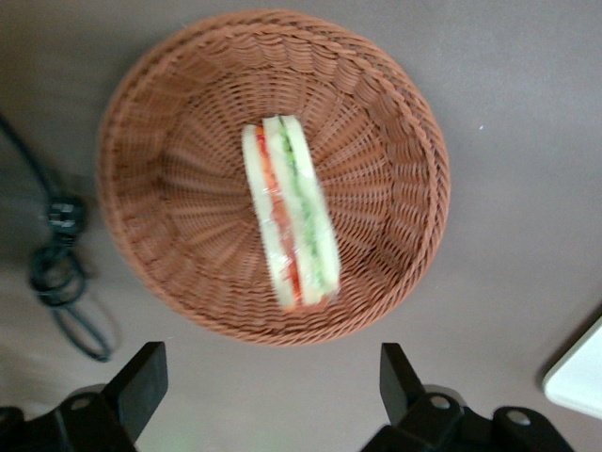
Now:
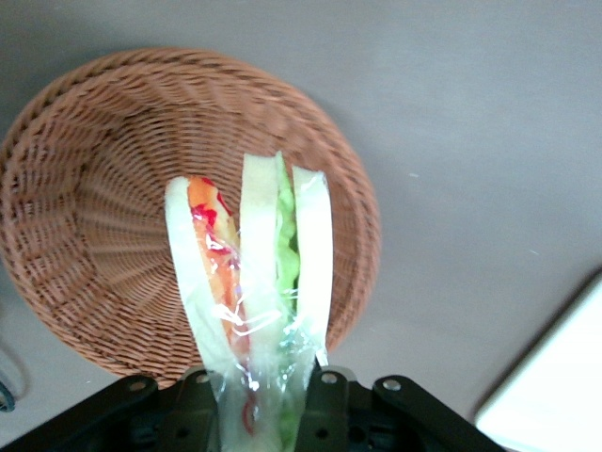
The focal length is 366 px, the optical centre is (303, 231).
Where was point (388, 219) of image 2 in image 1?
[452, 174]
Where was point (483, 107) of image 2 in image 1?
[555, 51]
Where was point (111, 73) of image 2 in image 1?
[199, 39]
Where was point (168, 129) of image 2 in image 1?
[245, 92]
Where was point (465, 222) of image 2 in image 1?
[533, 174]
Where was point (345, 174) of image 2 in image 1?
[416, 123]
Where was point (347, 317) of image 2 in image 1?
[416, 268]
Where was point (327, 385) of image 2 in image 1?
on the gripper
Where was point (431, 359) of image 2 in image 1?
[495, 317]
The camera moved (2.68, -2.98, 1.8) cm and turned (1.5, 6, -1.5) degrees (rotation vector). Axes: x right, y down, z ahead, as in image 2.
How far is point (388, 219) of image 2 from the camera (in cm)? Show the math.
Match in image 1: (452, 174)
Lens distortion: small
With the camera's turn undone = (452, 174) rotated by (-1.5, -6, 1.5) degrees = (410, 189)
Parallax in y = 189 - 219 = -30 px
Pixels from centre = 189 - 231 = -42 px
Depth = (focal length * move down - pixels from centre * move ahead) / parallax = (366 * (-2.98) - (-42) * 1.8) / (-30) = (-1090.68 - (-75.6)) / (-30) = -1015.08 / (-30) = 33.8 cm
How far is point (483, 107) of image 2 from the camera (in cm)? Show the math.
Match in image 1: (555, 51)
Lens distortion: small
With the camera's turn undone = (555, 51) rotated by (-1.5, -6, 1.5) degrees = (504, 79)
Parallax in y = 79 - 107 = -28 px
Pixels from centre = 79 - 231 = -152 px
Depth = (focal length * move down - pixels from centre * move ahead) / parallax = (366 * (-2.98) - (-152) * 1.8) / (-28) = (-1090.68 - (-273.6)) / (-28) = -817.08 / (-28) = 29.2 cm
